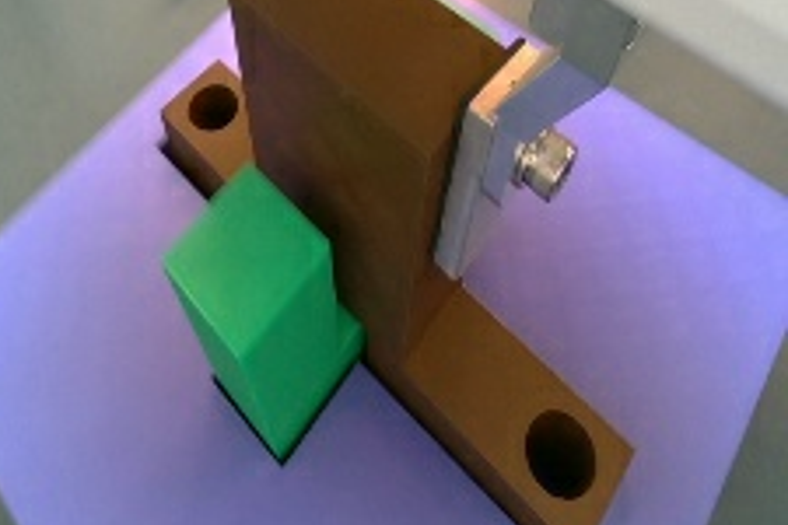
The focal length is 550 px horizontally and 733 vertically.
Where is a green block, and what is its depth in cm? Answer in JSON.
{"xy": [253, 278], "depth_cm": 12.9}
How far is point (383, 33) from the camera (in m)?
0.13
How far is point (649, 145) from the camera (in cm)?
20.4
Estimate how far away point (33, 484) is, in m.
0.17
